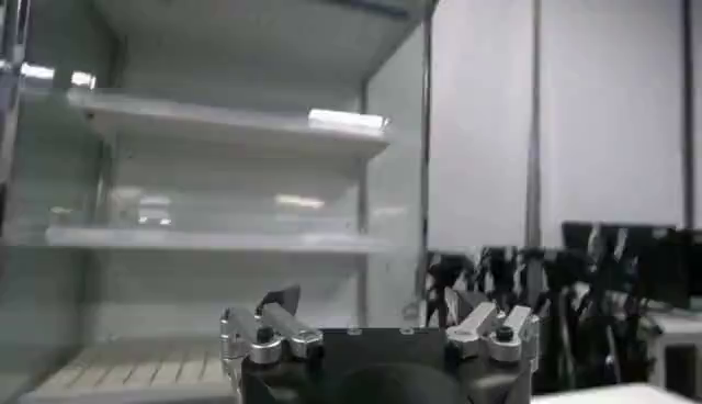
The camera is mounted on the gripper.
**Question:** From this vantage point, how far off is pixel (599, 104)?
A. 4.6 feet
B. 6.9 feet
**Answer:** B. 6.9 feet

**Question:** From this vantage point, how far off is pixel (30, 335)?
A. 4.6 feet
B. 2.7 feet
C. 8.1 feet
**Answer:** B. 2.7 feet

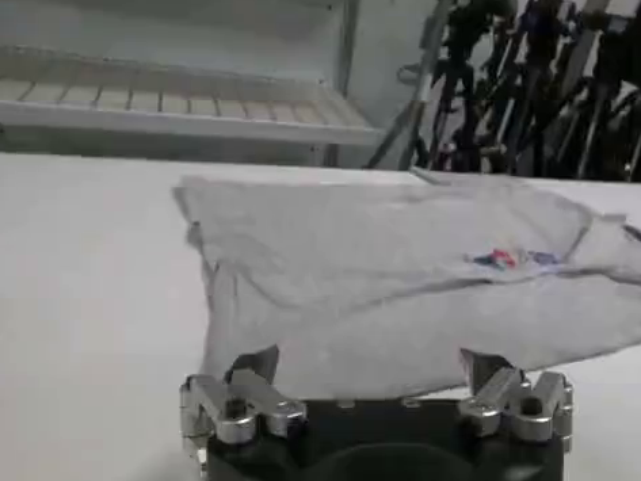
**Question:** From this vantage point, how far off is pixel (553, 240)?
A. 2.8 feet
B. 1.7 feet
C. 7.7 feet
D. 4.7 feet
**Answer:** B. 1.7 feet

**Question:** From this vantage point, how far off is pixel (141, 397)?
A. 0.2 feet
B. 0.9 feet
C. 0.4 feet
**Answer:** B. 0.9 feet

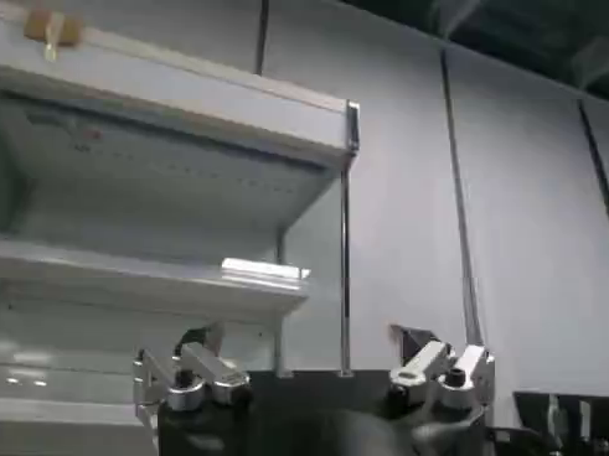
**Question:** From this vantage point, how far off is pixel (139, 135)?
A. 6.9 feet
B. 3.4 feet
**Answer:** B. 3.4 feet

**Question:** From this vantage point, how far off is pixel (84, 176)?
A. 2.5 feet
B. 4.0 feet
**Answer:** B. 4.0 feet

